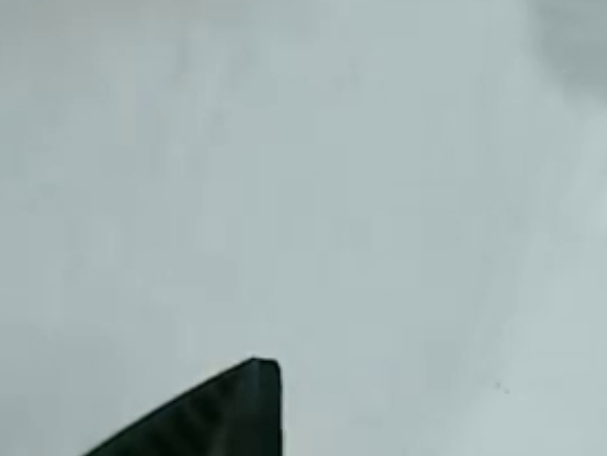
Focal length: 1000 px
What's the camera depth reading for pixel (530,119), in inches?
8.7

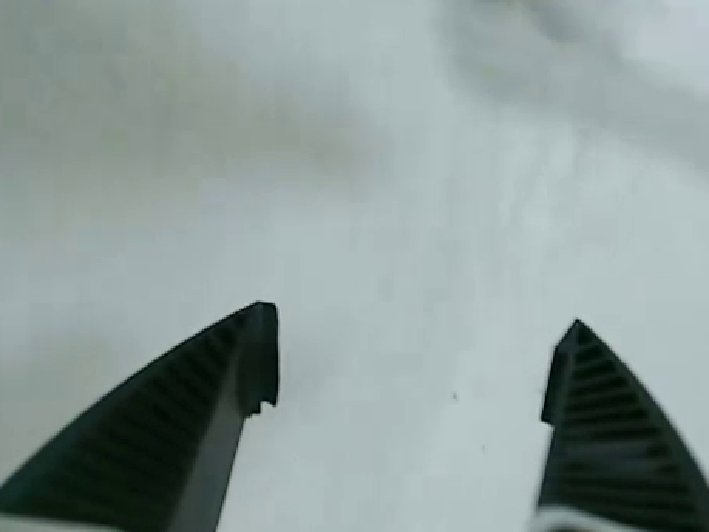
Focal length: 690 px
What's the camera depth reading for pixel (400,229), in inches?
6.6

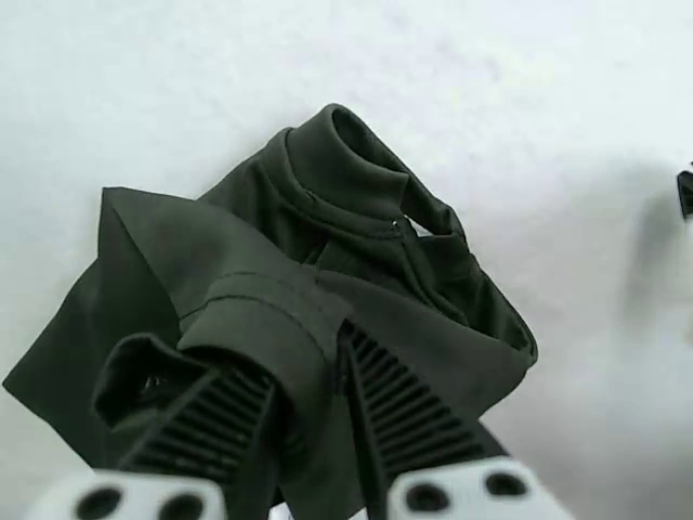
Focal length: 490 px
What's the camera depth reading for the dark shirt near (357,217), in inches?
7.0

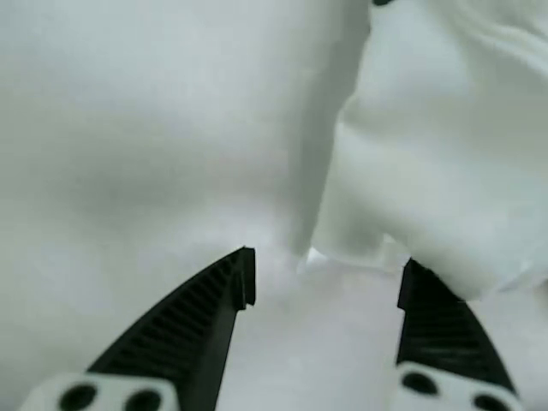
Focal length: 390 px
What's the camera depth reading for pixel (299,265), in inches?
6.3

